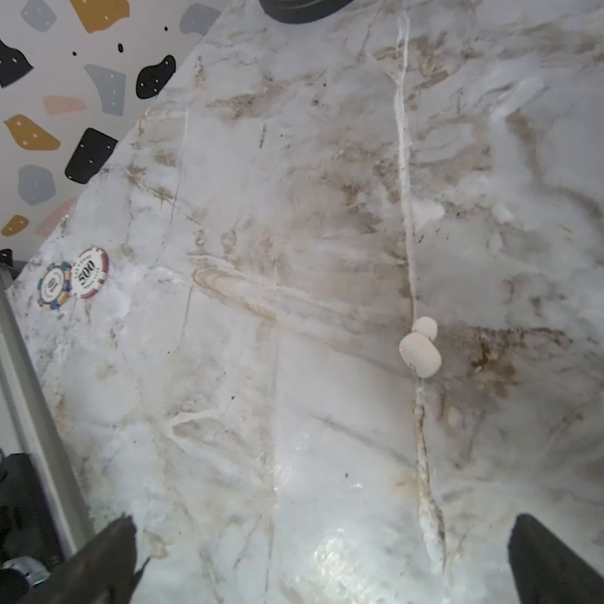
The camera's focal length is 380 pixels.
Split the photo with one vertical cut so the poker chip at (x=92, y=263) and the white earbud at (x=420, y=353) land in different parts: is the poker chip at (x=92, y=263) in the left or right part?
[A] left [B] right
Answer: [A]
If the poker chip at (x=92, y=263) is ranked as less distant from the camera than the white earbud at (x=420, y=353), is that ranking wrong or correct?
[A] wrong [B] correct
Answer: [A]
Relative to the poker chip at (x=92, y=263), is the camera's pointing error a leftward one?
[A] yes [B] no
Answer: [B]
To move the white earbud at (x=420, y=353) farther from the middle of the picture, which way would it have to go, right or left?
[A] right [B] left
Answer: [A]
